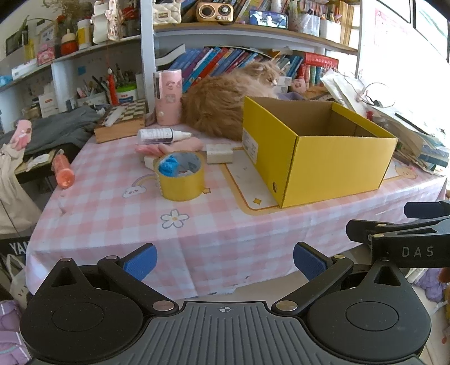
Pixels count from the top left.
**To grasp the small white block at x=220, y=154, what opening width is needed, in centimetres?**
5.2 cm.

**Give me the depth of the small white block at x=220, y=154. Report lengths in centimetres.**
40.2 cm.

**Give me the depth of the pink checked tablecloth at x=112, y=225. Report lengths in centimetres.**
28.1 cm.

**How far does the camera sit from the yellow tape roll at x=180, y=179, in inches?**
12.0 in.

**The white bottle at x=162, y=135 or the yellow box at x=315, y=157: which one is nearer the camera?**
The yellow box.

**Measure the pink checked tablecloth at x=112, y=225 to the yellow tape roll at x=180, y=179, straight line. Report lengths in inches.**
4.9 in.

